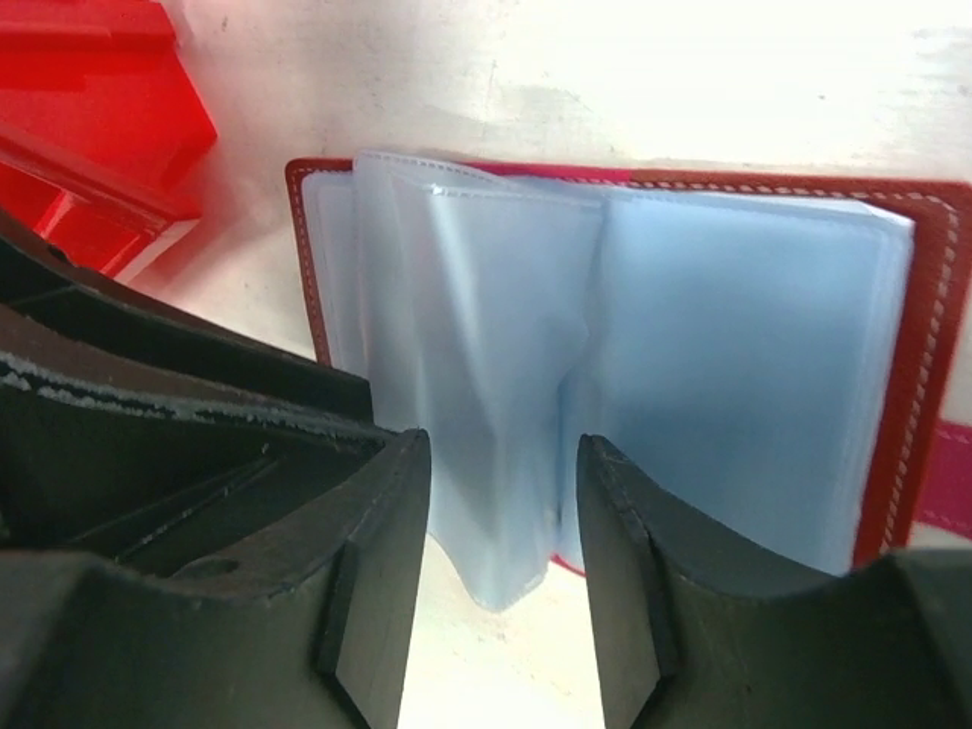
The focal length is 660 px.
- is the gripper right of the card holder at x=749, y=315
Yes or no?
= no
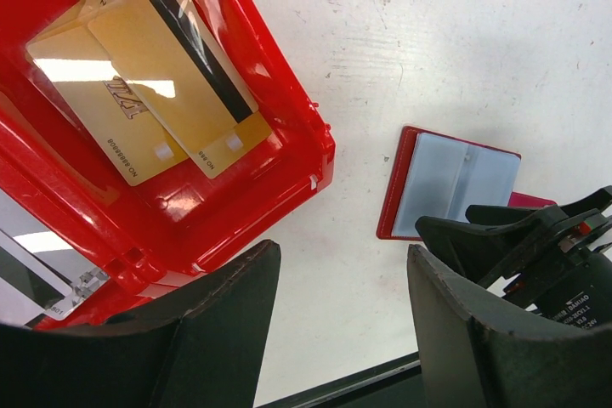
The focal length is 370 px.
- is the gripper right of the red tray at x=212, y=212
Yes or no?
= yes
